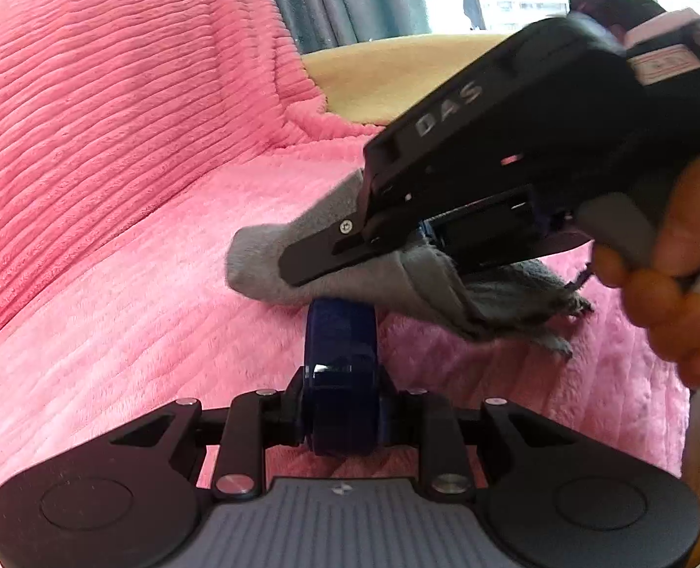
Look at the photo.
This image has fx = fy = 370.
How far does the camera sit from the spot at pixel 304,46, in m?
0.564 metres

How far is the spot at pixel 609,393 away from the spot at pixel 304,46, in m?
0.680 metres

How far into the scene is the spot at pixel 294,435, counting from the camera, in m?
0.096 metres

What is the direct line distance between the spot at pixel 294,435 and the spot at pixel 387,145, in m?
0.089 metres

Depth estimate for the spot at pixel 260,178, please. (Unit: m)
0.437 metres

